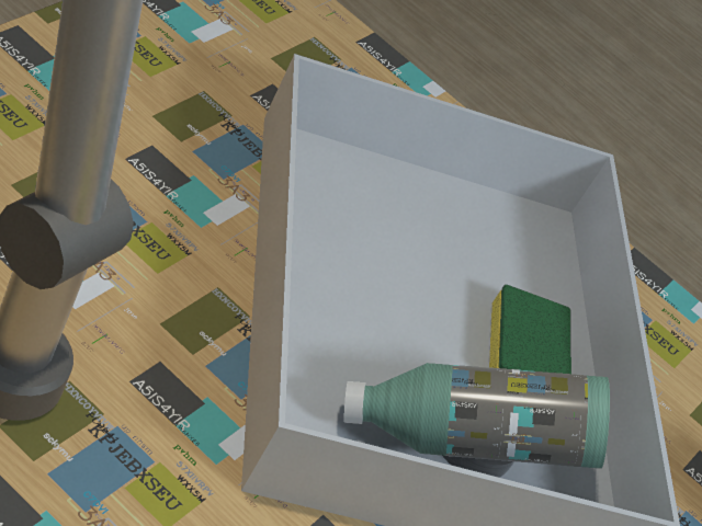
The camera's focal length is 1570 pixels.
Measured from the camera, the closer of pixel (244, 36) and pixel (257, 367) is pixel (257, 367).
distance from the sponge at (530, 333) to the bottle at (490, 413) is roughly 17 centimeters
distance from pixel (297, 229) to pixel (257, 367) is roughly 18 centimeters
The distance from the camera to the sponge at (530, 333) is 126 centimeters.
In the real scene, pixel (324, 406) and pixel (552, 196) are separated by 37 centimeters, point to point.
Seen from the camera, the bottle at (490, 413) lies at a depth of 110 centimeters.
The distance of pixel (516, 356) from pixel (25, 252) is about 44 centimeters.
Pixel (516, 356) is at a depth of 123 centimeters.
